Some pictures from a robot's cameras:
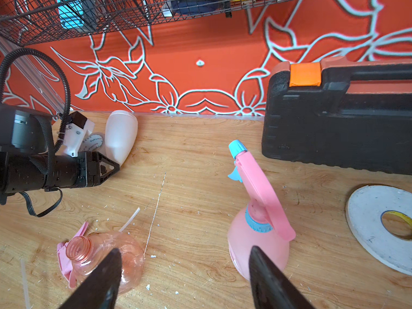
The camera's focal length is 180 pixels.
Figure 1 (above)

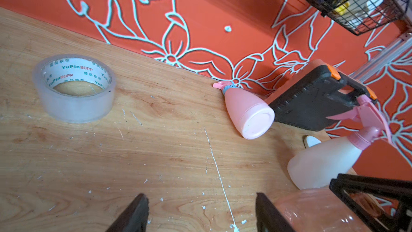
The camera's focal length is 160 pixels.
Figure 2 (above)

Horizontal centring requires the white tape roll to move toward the right.
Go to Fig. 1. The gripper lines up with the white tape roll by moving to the right.
